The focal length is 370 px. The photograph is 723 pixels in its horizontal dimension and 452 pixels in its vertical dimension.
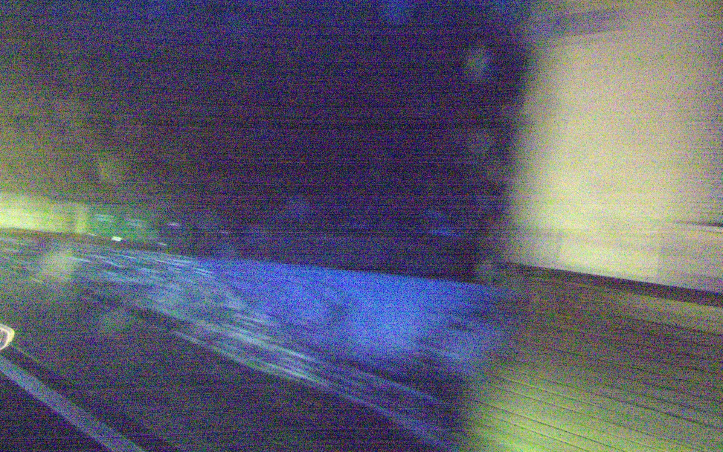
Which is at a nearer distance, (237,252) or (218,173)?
(237,252)

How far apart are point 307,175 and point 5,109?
508 inches

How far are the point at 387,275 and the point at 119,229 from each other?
376 inches

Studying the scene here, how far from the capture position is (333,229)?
13.7m

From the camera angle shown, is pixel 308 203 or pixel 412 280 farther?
pixel 308 203

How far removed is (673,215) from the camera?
2.96m

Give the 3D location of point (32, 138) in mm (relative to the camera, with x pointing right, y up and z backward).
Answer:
(-14038, 3986, -15766)

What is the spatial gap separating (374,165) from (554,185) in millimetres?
13994

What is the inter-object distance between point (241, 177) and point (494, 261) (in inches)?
425

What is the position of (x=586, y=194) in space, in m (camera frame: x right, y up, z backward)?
(1.97, 0.35, -3.27)

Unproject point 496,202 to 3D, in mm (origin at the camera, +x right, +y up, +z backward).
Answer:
(5087, 1224, -14212)

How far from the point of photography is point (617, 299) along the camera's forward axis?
80.9 inches

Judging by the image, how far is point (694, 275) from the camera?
9.43ft

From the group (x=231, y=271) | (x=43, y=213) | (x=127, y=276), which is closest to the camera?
(x=127, y=276)

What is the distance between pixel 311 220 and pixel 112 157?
390 inches

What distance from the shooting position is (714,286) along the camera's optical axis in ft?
9.25

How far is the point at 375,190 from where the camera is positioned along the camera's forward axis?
15805 millimetres

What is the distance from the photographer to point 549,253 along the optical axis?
3.37 meters

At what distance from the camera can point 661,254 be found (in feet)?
9.85

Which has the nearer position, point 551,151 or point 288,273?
point 551,151

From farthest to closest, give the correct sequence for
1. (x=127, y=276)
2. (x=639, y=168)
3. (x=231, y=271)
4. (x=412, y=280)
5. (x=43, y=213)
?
1. (x=43, y=213)
2. (x=412, y=280)
3. (x=231, y=271)
4. (x=127, y=276)
5. (x=639, y=168)

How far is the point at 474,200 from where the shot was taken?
1517 cm

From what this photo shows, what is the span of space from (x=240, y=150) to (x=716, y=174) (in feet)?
57.1
